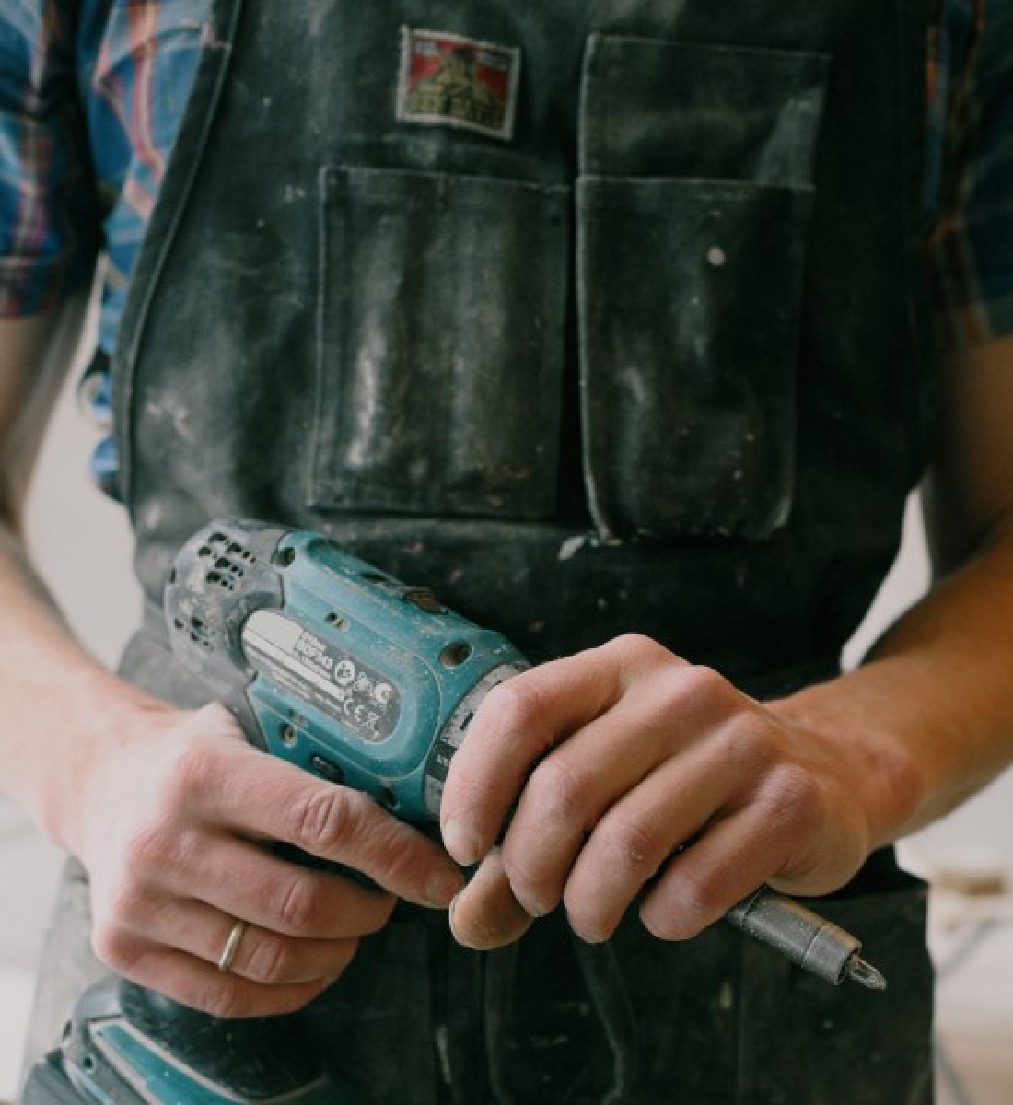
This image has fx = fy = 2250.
What would a ruler say the apron chest pocket located at (691, 280) is, lengthwise? about 19.9 centimeters
The apron chest pocket located at (691, 280): how wide? about 9.0 centimeters
What's the grasp width for the teal drill body located at (332, 658)? about 7.8 centimeters
Judging by the image, how wide do you think the embroidered badge located at (457, 83) is? about 4.7 centimeters
Please report the distance between the lens and the drill bit located at (803, 938). about 74.3 centimeters
Camera-to-teal drill body located at (332, 658) range? about 83.2 centimeters
